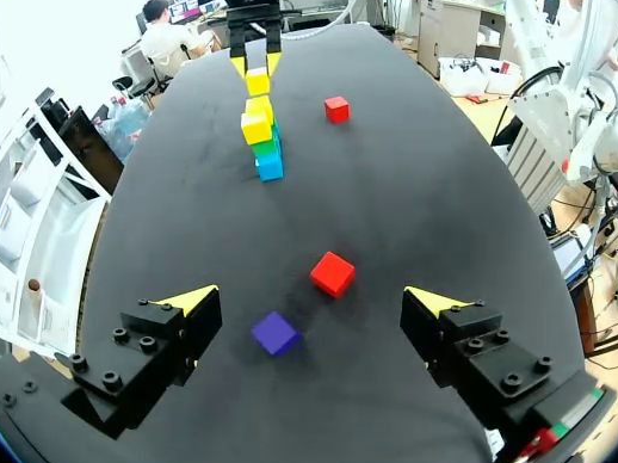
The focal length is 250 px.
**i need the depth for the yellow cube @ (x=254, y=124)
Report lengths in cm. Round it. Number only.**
28

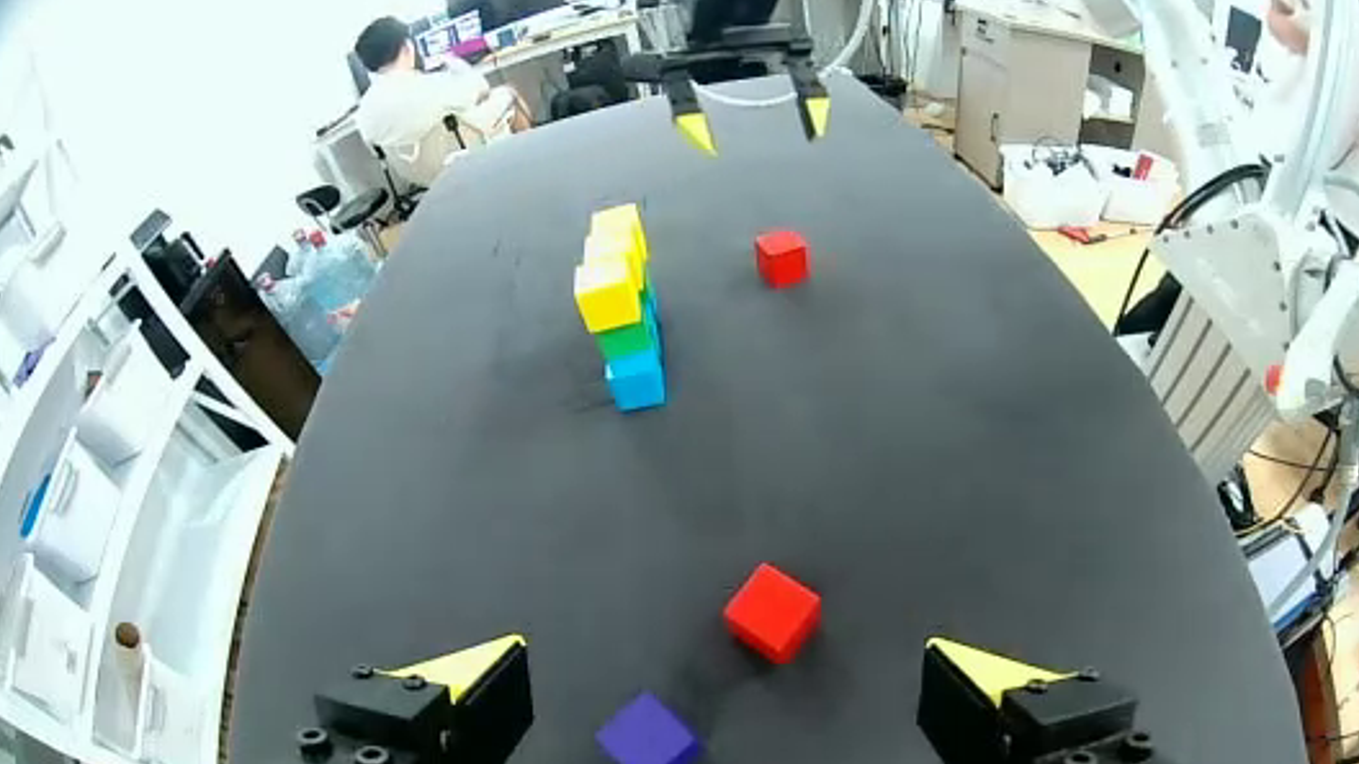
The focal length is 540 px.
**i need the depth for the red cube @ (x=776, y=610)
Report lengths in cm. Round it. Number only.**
22

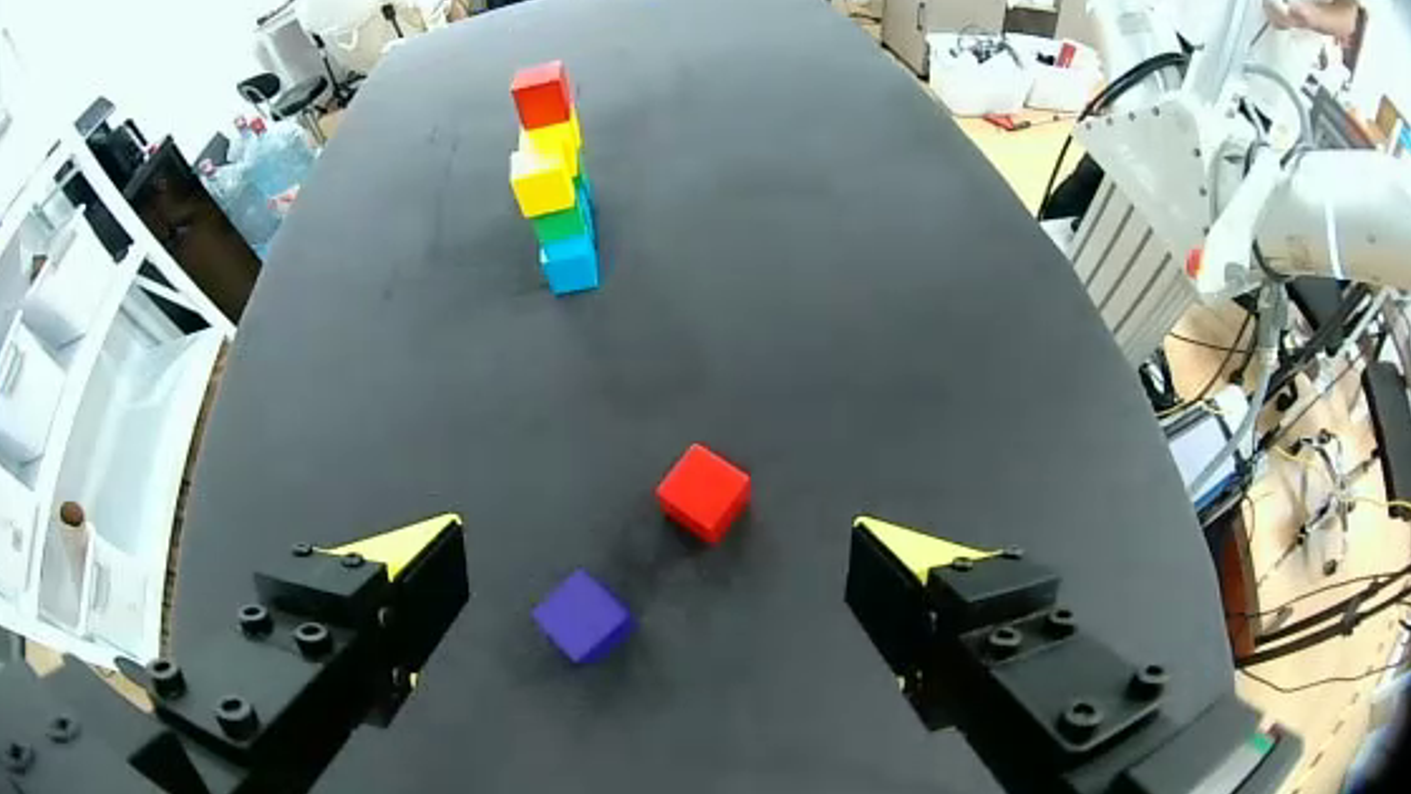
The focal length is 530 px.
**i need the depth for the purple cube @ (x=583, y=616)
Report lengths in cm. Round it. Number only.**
20

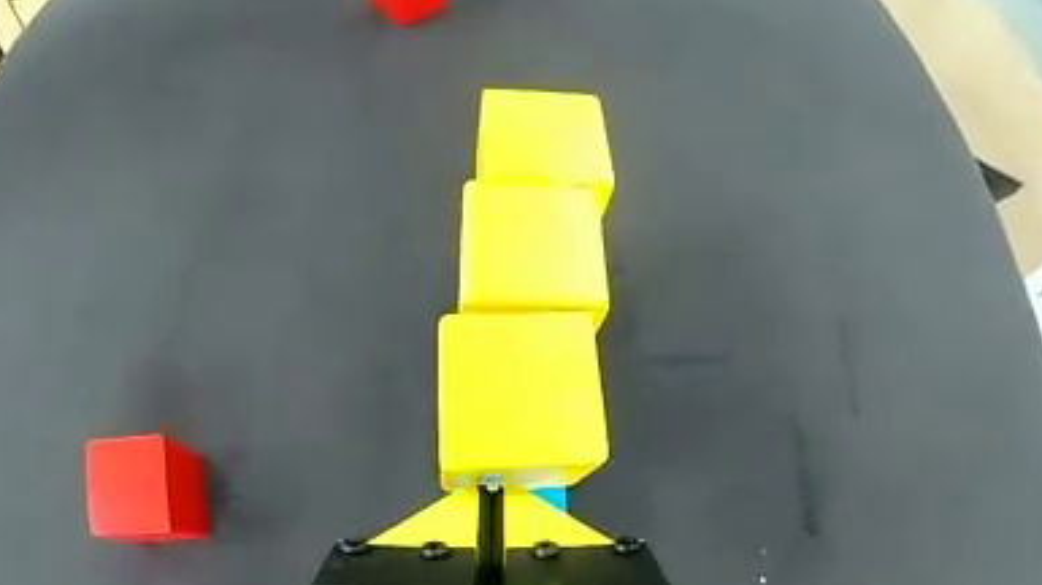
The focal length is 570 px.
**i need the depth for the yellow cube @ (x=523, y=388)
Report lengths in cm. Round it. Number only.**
10

